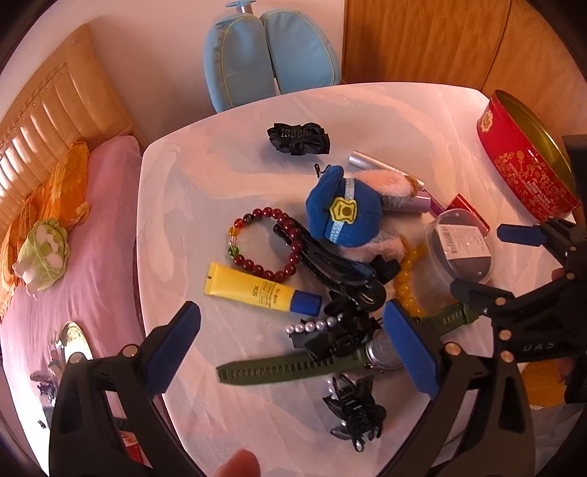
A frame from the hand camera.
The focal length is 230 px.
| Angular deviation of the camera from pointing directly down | 24 degrees |
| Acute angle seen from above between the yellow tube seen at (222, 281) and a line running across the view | 11 degrees |
